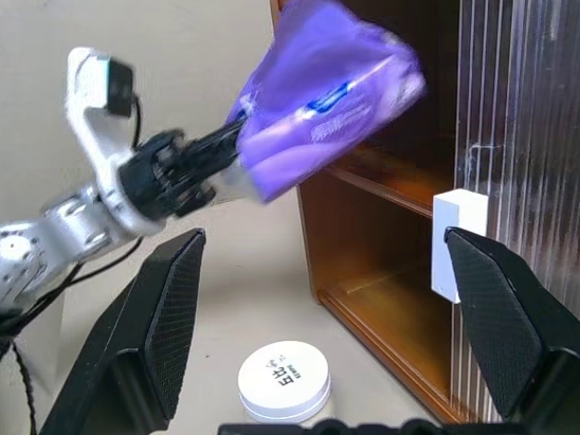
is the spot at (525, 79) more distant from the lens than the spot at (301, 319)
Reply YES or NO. NO
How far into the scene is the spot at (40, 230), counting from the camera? 297 mm
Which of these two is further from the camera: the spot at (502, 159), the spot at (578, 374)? The spot at (502, 159)
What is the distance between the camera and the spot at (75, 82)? 280 mm
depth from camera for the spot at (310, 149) 248 mm
